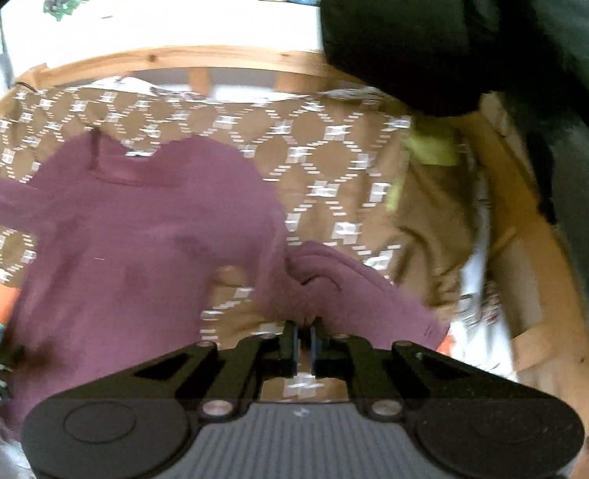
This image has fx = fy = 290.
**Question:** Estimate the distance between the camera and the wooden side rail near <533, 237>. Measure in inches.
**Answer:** 10.8 in.

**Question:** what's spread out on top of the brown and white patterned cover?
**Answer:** a maroon long-sleeved top

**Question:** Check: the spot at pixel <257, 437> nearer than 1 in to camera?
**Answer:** No.

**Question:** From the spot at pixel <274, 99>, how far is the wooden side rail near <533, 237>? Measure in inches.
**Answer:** 17.7 in.

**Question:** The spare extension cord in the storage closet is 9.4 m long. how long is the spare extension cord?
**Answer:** 9.4 m

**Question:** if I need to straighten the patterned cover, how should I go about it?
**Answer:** pull the edges gently, smooth it flat

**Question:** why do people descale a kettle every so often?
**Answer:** to remove limescale buildup

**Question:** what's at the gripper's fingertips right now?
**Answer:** a sleeve of the maroon top

